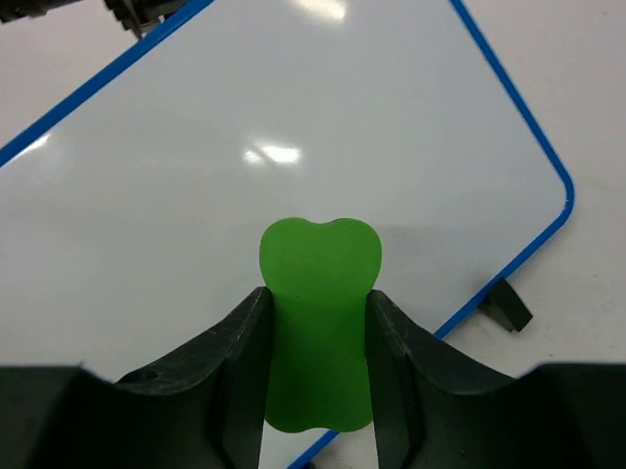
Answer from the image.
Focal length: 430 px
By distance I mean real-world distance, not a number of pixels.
Question: Point <415, 390> and point <53, 187>: distance?
Answer: Approximately 19.2cm.

Question: I want to know how far point <542, 256> is from the camera.
Answer: Approximately 25.6cm.

Question: From this vantage point, how far off is point <53, 187>?
Answer: Approximately 19.5cm.

Question: What's the distance to point <42, 209> from the camera position?
Answer: Approximately 19.5cm.

Question: What's the camera's distance to point <224, 130>?
Answer: Approximately 21.7cm.

Question: Compute the depth of point <410, 397> in camera coordinates.
Answer: Approximately 6.9cm.

Question: Distance of point <280, 457> from the lens?
Answer: Approximately 23.8cm.

Question: How far does point <542, 256> sit from point <280, 457>?
Answer: Approximately 19.5cm.

